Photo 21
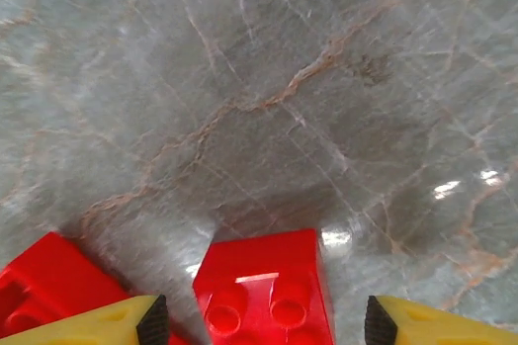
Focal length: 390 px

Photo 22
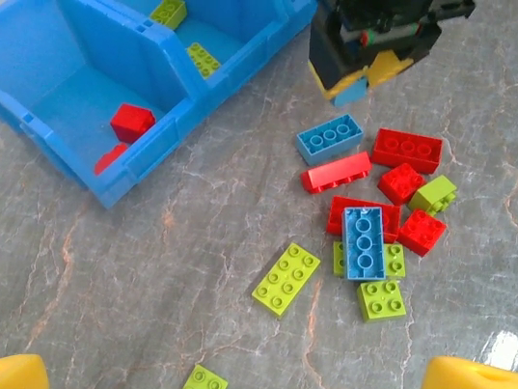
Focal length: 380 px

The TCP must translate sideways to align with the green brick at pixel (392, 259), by 5.8 in right.
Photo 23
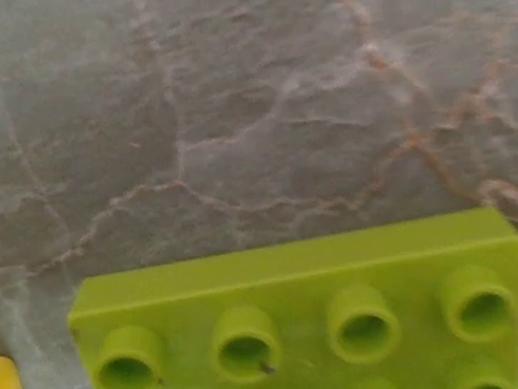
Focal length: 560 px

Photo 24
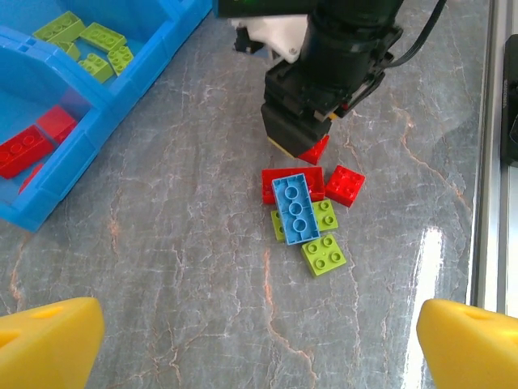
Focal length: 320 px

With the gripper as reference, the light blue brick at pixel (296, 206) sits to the right.
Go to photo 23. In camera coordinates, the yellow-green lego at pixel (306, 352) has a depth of 3.2 in.
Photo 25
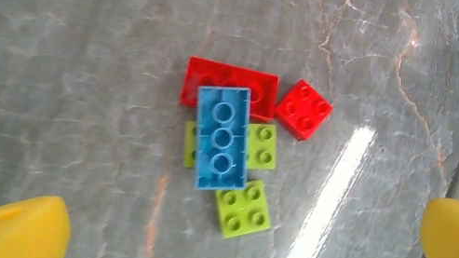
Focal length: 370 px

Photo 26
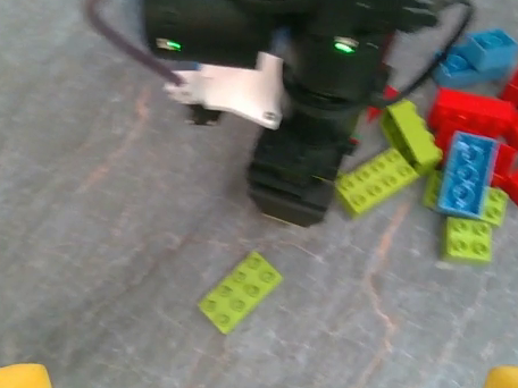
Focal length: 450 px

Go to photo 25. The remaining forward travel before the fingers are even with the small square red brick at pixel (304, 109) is 6.2 in.
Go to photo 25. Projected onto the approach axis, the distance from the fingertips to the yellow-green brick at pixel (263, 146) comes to 5.6 in.
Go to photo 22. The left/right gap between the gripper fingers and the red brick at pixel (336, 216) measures 3.9 in right.
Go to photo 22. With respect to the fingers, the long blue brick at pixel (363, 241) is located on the right.
